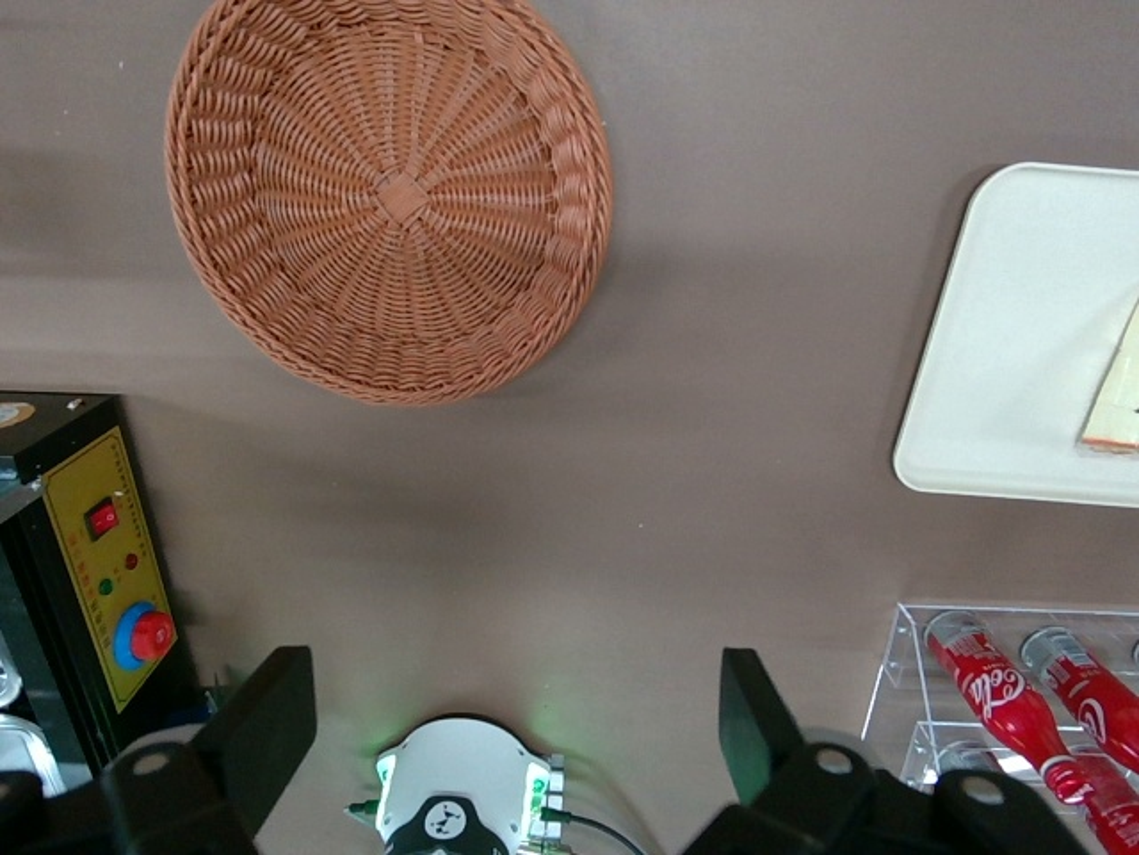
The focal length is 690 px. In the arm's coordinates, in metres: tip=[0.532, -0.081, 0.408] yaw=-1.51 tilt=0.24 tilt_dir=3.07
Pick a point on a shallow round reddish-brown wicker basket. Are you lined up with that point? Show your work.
Shallow round reddish-brown wicker basket: pixel (388, 187)
Where the gripper would land: (569, 314)
Gap right in the picture: about -0.128 m
Gap up in the picture: about 0.083 m
Picture right, in the arm's axes = (cos(yaw), sin(yaw)) = (cos(-1.51), sin(-1.51)) = (0.061, -0.998)
Picture up, in the arm's axes = (-sin(yaw), cos(yaw)) = (0.998, 0.061)
Move = gap right * picture right + gap up * picture up = -0.128 * (0.061, -0.998) + 0.083 * (0.998, 0.061) = (0.075, 0.133) m
Goal = tip + move = (0.532, -0.081) + (0.075, 0.133) = (0.607, 0.052) m
Length of the move = sqrt(0.075^2 + 0.133^2) = 0.153 m
Lined up (within 0.02 m)? 0.153 >= 0.02, so no
